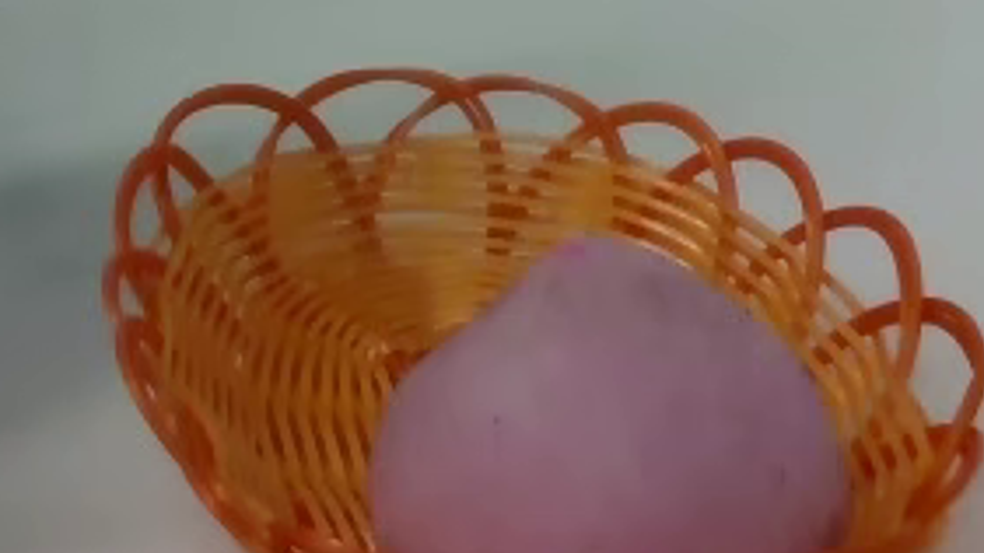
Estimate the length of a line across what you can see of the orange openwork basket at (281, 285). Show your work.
Physical size ≈ 12.2 cm
Opposite edges: (118, 333), (961, 490)
Size in the image = sqrt((961 - 118)^2 + (490 - 333)^2) = 857 px
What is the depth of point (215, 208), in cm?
39.5
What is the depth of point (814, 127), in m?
0.480
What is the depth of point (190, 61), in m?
0.550
